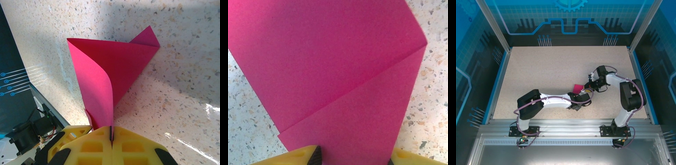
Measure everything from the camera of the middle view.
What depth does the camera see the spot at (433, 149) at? Approx. 0.096 m
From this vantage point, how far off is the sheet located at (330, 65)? Approx. 0.088 m
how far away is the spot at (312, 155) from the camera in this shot Approx. 0.075 m
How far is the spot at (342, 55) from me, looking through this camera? Approx. 0.085 m
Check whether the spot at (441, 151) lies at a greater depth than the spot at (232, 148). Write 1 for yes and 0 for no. 0
